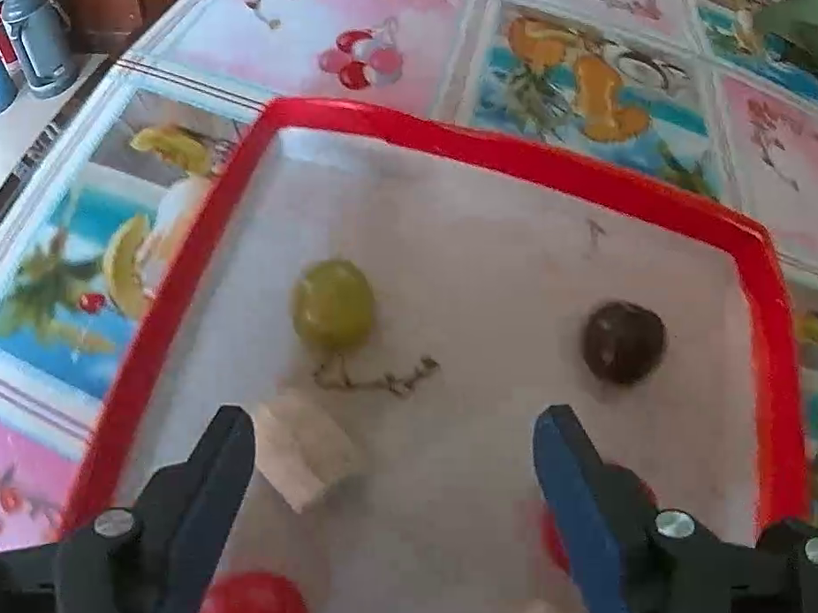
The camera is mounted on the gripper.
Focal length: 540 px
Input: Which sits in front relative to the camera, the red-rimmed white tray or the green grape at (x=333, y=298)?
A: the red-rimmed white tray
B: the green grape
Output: B
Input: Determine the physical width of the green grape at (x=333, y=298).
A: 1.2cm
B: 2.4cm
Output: B
